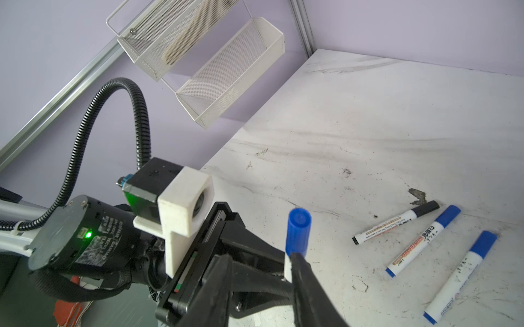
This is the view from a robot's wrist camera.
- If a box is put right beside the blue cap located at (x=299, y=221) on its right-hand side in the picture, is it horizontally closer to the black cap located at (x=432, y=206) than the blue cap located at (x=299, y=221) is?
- Yes.
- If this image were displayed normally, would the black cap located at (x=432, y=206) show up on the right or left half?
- Right.
